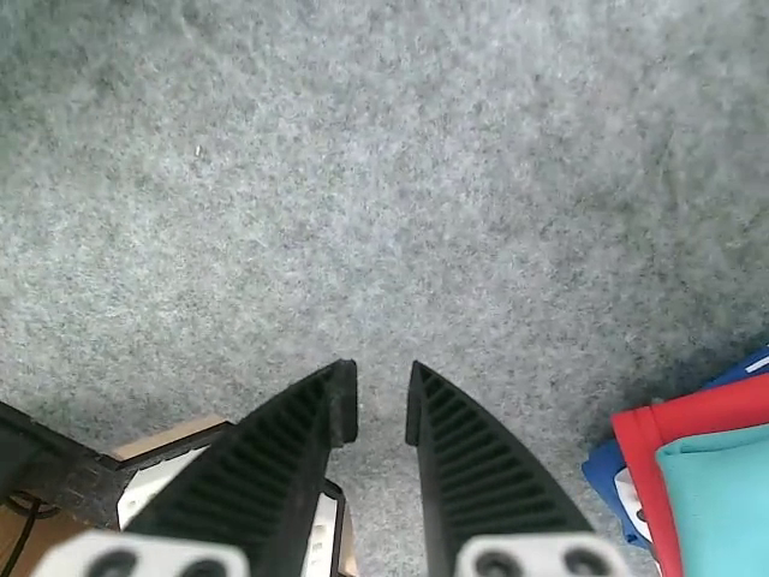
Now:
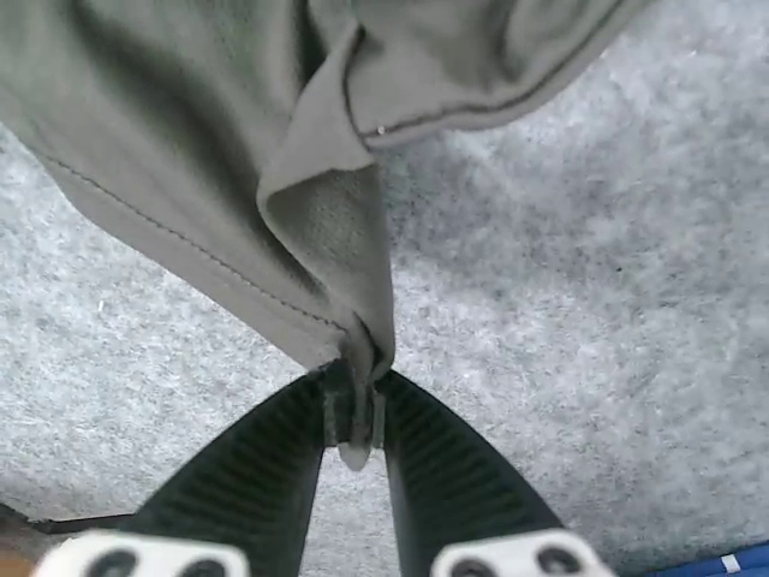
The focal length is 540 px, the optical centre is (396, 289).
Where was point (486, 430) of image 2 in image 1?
[537, 235]
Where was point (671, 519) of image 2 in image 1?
[715, 314]
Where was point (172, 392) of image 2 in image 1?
[254, 246]
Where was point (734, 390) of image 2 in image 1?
[736, 144]
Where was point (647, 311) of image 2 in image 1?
[653, 75]
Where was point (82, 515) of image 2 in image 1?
[153, 436]
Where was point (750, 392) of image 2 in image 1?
[749, 144]
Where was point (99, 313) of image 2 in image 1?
[192, 162]
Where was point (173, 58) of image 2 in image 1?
out of view
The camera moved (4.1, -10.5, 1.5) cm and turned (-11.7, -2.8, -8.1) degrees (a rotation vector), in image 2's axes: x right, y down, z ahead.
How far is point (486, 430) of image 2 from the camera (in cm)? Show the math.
Same point in image 1: (537, 235)
Lens distortion: small
With the camera's turn undone = (537, 235) rotated by (11.7, 2.8, 8.1) degrees = (586, 142)
Disparity in y = 142 - 430 = -288 px
Pixels from centre = 142 - 289 = -147 px
Depth = (focal length * move down - pixels from centre * move ahead) / disparity = (540 * (-10.5) - (-147) * 1.5) / (-288) = (-5670 - (-220.5)) / (-288) = -5449.5 / (-288) = 18.9 cm
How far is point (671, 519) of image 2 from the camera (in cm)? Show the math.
Same point in image 1: (715, 314)
Lens distortion: small
With the camera's turn undone = (715, 314) rotated by (11.7, 2.8, 8.1) degrees = (754, 251)
Disparity in y = 251 - 519 = -268 px
Pixels from centre = 251 - 289 = -38 px
Depth = (focal length * move down - pixels from centre * move ahead) / disparity = (540 * (-10.5) - (-38) * 1.5) / (-268) = (-5670 - (-57)) / (-268) = -5613 / (-268) = 20.9 cm
